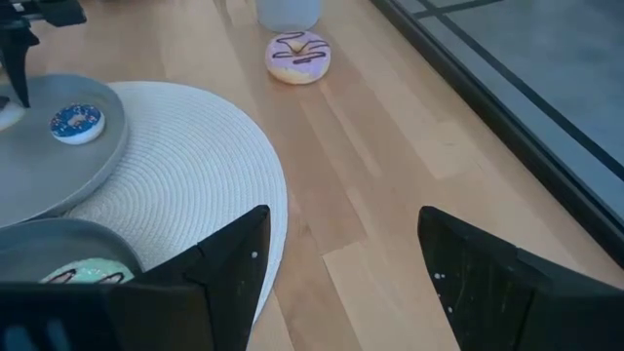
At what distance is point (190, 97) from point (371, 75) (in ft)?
0.76

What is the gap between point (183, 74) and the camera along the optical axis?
1.336 ft

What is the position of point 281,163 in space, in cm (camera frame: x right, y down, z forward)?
(-3.2, -1.2, 33.4)

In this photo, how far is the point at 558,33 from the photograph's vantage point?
2.14m

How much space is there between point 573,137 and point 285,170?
6.203 ft

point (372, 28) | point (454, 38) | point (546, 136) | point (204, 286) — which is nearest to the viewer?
point (204, 286)

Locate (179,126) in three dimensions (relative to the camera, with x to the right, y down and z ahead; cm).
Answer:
(-14.9, -5.5, 35.6)

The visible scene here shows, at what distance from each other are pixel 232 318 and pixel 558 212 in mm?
349

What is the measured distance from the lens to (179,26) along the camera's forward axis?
0.47 metres

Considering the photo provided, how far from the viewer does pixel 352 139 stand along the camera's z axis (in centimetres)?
35.3

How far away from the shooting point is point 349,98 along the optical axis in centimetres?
39.0

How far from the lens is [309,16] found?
17.97 inches

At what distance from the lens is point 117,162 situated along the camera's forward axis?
32.2cm

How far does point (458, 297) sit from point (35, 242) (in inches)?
13.03

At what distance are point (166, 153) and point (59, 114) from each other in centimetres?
12.2

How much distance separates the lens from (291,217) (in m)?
0.30

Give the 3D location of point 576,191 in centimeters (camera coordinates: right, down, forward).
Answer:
(25.7, 1.6, 30.4)

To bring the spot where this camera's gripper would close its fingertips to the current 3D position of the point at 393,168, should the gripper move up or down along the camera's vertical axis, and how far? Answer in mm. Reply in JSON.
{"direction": "up", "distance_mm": 25}

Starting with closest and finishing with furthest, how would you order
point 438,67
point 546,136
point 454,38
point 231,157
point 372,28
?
point 231,157
point 438,67
point 372,28
point 546,136
point 454,38

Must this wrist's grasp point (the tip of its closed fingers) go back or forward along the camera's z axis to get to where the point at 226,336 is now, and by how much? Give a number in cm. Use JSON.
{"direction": "back", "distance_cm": 3.2}

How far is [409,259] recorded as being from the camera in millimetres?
279

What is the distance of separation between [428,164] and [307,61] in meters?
0.19

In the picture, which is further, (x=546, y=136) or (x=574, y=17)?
(x=574, y=17)

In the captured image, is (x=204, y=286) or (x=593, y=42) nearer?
(x=204, y=286)

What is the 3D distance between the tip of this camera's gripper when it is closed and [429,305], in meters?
0.19

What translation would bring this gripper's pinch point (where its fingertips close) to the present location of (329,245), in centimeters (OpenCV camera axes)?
(0.5, 4.5, 17.6)

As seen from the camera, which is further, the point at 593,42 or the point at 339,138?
the point at 593,42
